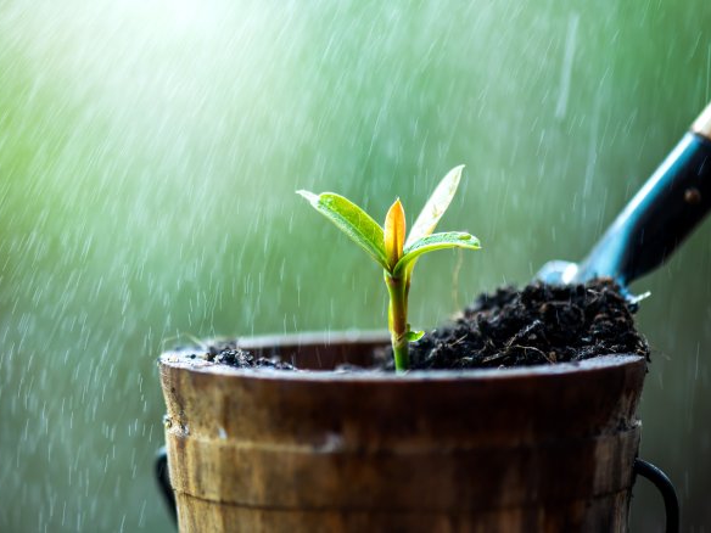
From one end to the other, the pot rim is roughly 0.143 metres.
The plant stem is approximately 0.006 metres in width.
The overall length of the green leaf @ column 351, row 223 works out to 0.037 metres.
Judging from the image, the plant stem is about 0.030 metres long.
